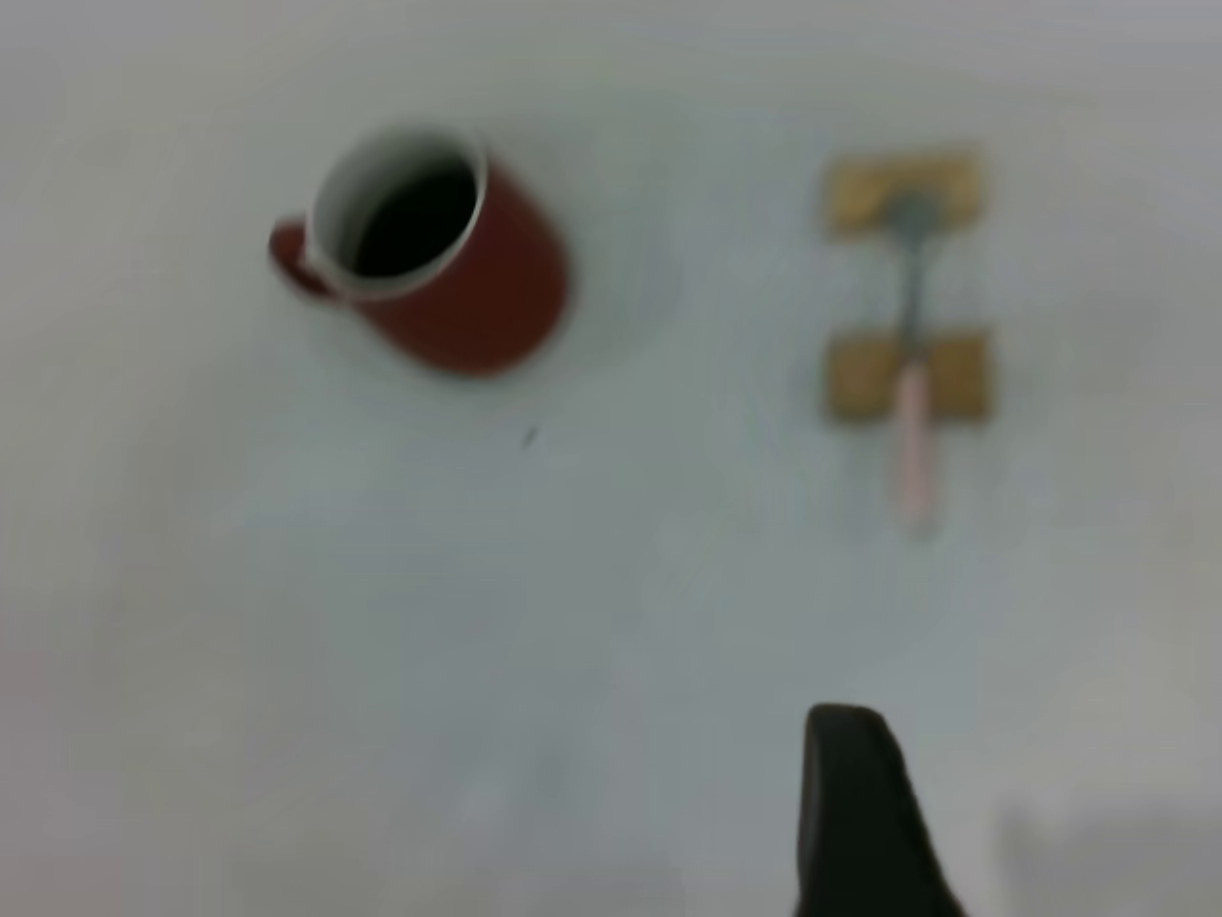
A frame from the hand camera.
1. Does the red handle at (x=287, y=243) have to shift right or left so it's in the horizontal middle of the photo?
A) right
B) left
A)
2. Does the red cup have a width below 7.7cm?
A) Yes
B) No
B)
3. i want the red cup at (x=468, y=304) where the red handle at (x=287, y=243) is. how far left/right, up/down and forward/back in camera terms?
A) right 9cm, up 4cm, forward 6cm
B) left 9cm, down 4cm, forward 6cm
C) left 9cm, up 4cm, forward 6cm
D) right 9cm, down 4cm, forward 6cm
C)
